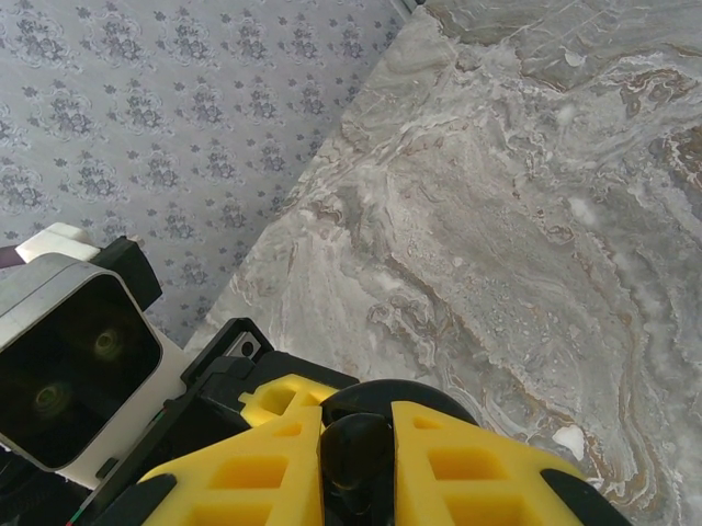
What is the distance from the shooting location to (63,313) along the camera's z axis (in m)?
0.10

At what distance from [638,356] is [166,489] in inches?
12.15

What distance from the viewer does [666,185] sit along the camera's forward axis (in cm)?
31.5

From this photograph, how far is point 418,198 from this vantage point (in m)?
0.48

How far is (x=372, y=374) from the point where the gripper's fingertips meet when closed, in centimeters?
33.3

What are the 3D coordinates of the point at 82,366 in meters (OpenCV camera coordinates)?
(-0.070, 0.027, 0.111)

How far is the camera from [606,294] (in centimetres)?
30.9

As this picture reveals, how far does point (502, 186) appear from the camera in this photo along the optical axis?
0.41 meters

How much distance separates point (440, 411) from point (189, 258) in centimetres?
66.5

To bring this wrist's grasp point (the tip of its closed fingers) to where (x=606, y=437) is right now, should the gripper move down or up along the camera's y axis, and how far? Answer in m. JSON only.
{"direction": "down", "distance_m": 0.077}

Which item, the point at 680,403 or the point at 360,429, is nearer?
the point at 360,429

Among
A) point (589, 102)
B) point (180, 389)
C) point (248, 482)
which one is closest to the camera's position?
point (248, 482)

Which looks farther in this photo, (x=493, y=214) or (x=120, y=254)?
(x=493, y=214)

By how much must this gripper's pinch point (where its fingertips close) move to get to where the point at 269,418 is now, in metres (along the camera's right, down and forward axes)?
(-0.026, 0.012, 0.037)

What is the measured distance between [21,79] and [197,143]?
8.45 inches

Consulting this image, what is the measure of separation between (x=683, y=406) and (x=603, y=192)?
0.556 ft

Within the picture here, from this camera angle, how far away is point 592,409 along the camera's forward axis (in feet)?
0.93

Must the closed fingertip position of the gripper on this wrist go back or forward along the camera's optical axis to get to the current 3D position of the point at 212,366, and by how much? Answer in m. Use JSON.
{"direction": "forward", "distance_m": 0.060}

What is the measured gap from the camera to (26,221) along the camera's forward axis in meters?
0.56

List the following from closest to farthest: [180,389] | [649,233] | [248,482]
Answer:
[248,482]
[180,389]
[649,233]

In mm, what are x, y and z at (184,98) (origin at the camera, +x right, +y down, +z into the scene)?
(-240, -237, 608)

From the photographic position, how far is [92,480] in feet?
0.44

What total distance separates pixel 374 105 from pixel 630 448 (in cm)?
52.9

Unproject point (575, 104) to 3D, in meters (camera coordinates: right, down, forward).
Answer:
(0.210, -0.150, 0.400)

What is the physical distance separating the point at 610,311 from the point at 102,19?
640 mm

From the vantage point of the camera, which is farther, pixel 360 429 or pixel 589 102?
pixel 589 102

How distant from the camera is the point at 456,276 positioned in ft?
1.32
